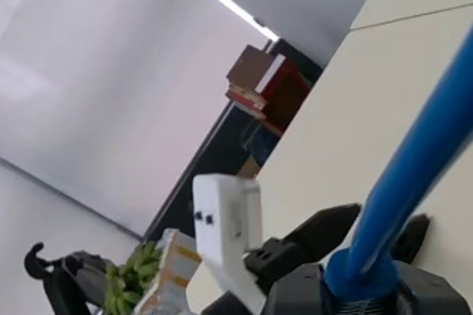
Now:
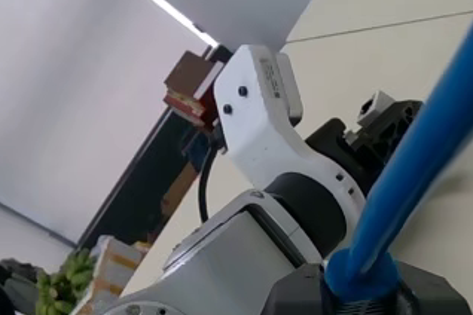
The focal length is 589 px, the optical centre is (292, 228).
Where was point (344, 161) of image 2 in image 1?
hidden
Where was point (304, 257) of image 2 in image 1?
hidden
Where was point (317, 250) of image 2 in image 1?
hidden
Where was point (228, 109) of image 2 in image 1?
moved
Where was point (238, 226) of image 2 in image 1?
moved
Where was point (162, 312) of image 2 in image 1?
moved
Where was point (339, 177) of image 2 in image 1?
hidden
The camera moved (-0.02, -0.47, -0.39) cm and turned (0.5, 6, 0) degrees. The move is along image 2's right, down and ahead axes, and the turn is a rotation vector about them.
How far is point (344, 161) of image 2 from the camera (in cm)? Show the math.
In image 1: hidden, so can't triangulate
Depth by eye ≈ 29.8 cm
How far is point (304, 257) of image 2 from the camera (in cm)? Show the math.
In image 1: hidden, so can't triangulate
Depth by eye ≈ 25.0 cm
